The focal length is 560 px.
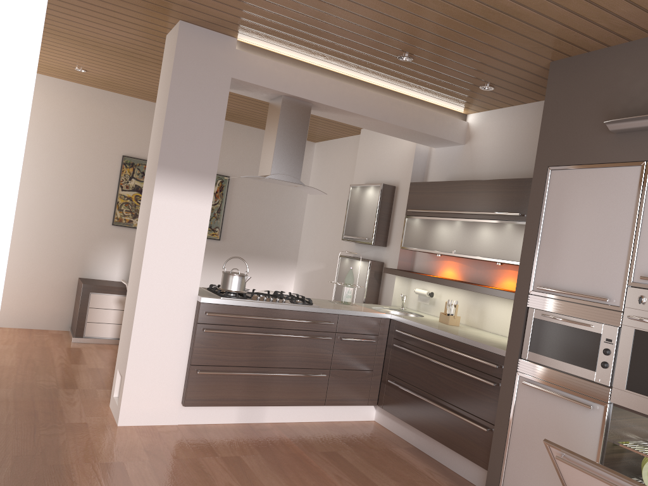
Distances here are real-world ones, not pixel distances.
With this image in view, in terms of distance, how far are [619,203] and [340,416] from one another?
265 cm

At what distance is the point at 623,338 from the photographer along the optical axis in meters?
2.79

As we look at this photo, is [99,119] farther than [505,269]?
Yes

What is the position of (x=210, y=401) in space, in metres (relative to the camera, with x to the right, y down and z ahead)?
(-0.79, 1.10, 3.90)

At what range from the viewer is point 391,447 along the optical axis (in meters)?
4.09

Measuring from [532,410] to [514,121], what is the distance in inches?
90.2

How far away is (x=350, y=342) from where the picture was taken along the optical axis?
440cm

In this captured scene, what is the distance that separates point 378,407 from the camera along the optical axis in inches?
183

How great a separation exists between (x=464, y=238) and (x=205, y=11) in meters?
2.43

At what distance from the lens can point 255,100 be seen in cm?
561

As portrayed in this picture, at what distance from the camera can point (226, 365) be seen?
12.9 ft

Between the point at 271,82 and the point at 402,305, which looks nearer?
the point at 271,82

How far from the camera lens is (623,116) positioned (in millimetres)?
2956

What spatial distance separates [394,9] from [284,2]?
24.6 inches

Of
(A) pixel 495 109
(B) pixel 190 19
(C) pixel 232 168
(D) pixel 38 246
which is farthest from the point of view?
(C) pixel 232 168

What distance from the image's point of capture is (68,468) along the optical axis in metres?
2.99

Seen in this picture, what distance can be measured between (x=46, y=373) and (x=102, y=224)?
7.06 feet

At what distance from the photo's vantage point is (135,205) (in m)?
6.44

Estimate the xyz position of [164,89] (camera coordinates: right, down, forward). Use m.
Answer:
(-1.09, -1.05, 3.84)

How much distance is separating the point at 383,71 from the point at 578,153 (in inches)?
61.2

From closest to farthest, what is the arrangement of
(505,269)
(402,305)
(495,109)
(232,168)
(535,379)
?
(535,379), (505,269), (495,109), (402,305), (232,168)

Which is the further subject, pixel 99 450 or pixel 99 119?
pixel 99 119

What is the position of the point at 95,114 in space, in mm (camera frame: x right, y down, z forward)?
(-2517, -1414, 6192)
